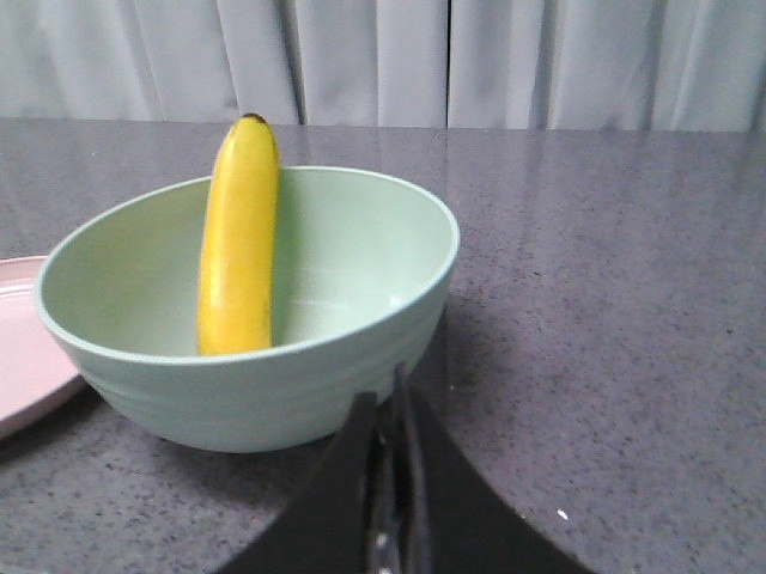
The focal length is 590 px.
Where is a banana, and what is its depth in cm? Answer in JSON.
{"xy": [241, 218], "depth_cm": 33.3}
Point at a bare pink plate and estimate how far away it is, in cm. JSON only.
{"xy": [38, 377], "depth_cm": 35.1}
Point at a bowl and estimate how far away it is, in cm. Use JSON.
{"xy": [365, 251], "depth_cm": 37.2}
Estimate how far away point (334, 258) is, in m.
0.38
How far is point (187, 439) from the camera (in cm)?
24.8
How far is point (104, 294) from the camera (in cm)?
31.3
